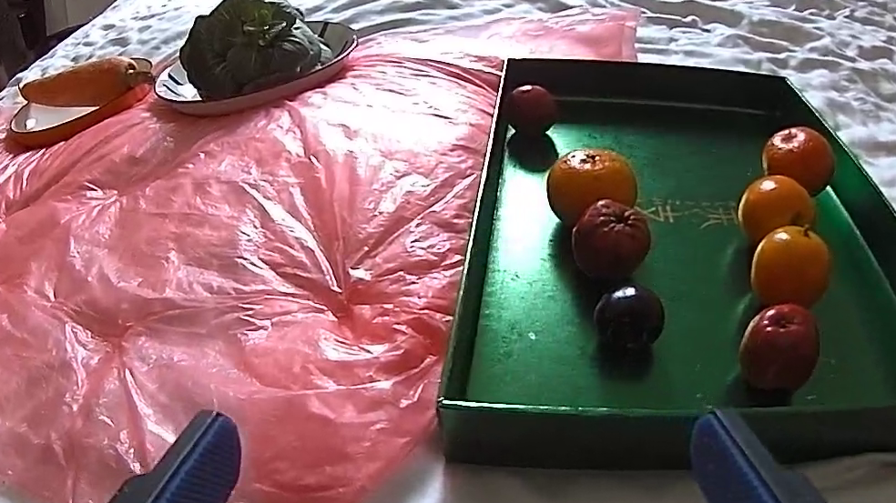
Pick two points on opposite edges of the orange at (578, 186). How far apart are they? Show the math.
Physical size: about 4.3 cm
Endpoints: (548, 197), (631, 168)
Size in pixels = sqrt((631 - 548)^2 + (197 - 168)^2) = 88 px
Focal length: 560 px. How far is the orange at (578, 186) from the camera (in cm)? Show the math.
Depth = focal length * physical size / size in pixels = 560 * 4.3 / 88 = 27.4 cm
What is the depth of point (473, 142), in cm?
33.9
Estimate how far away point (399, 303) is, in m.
0.232
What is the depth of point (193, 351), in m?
0.211
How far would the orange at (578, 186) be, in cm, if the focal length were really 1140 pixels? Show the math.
Depth = focal length * physical size / size in pixels = 1140 * 4.3 / 88 = 55.7 cm
